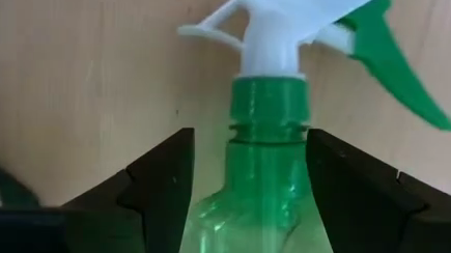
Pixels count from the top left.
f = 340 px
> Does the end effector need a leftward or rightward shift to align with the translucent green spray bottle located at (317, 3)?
For the translucent green spray bottle located at (317, 3), it's right.
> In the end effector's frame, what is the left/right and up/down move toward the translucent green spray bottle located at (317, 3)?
Aligning the claw with the translucent green spray bottle located at (317, 3) in the gripper's frame takes 2.6cm to the right and 4.1cm up.
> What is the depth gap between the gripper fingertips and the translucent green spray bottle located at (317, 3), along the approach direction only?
About 2.8cm along the axis.
